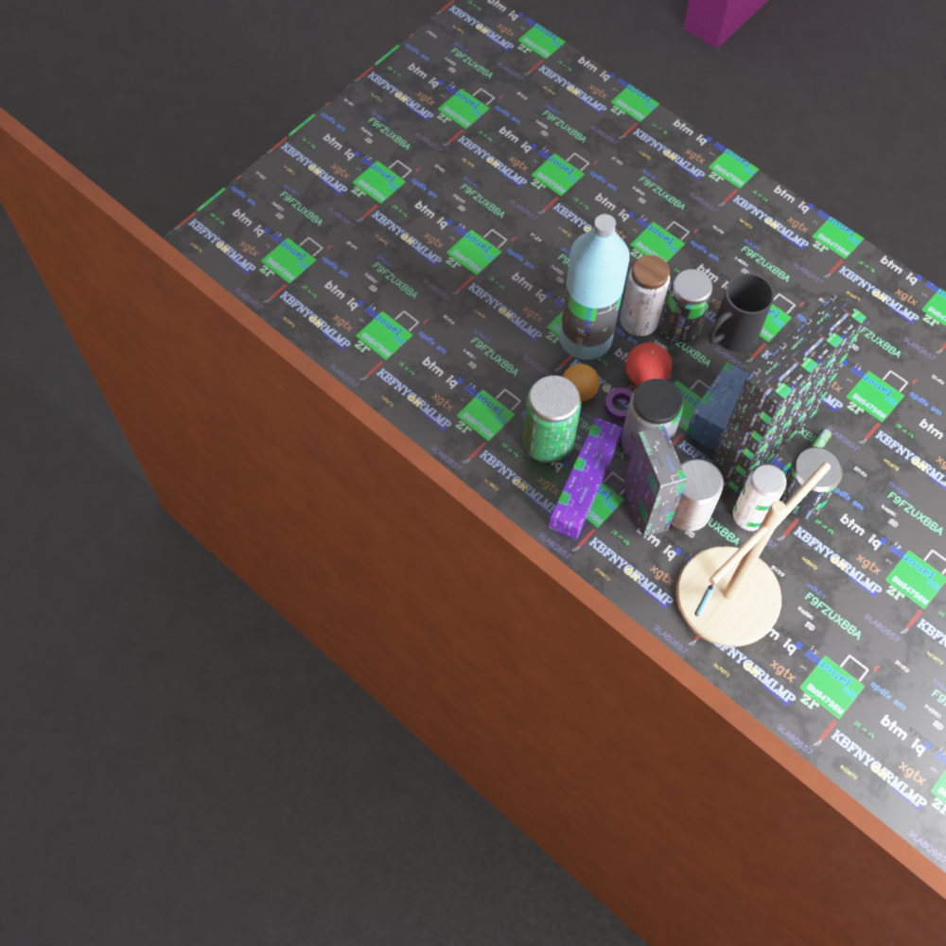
width of the jar @ column 687, row 306? Measure in m. Format: JSON Answer: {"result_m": 0.06}
Can you measure the jar @ column 687, row 306 to the can @ column 697, row 495? Measure in m. Format: JSON Answer: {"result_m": 0.33}
What's the depth of the can @ column 697, row 495 in this frame? Measure in m. Format: JSON Answer: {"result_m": 1.84}
